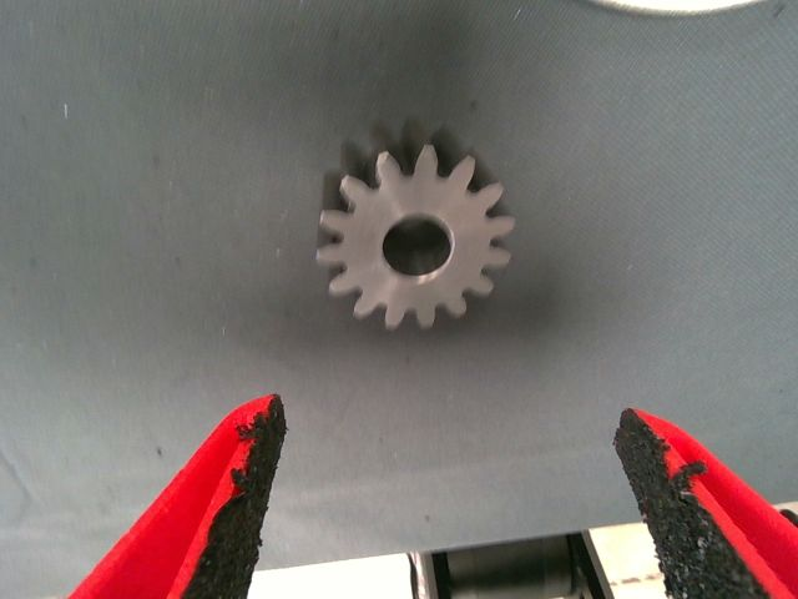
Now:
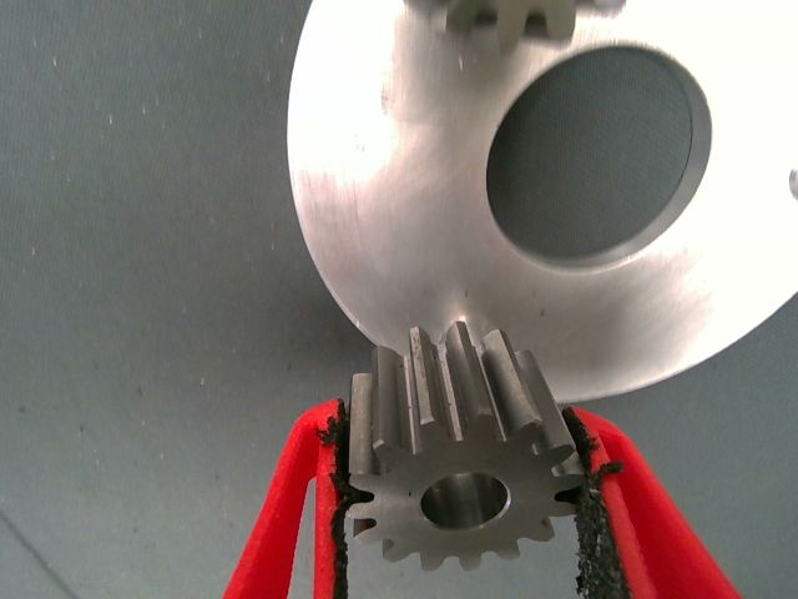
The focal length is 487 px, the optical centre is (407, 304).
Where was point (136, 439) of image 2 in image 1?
[26, 74]
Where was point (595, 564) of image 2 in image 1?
on the gripper
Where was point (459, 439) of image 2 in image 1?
moved
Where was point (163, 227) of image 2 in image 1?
out of view
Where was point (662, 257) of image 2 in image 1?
out of view
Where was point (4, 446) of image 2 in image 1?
out of view
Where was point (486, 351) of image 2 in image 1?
on the gripper
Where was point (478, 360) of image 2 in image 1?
on the gripper
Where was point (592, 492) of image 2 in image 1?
on the gripper
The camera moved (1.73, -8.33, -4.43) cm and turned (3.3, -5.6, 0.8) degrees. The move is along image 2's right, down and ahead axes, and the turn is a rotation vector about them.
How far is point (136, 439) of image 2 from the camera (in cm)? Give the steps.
Match in image 1: (26, 74)
Lens distortion: small
Corrected for the turn = (26, 74) rotated by (-3.3, 5.6, -0.8) degrees = (103, 126)
Shift in y = 126 − 439 = -313 px
Pixels from centre = 126 − 304 = -178 px
Depth = (focal length × move down − pixels from centre × move ahead) / shift = (487 × (-8.33) − (-178) × (-4.43)) / (-313) = (-4056.71 − 788.54) / (-313) = -4845.25 / (-313) = 15.5 cm
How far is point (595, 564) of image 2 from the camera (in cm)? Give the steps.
Match in image 1: it moves with the camera, so can't triangulate
Estimated depth ≈ 7.7 cm
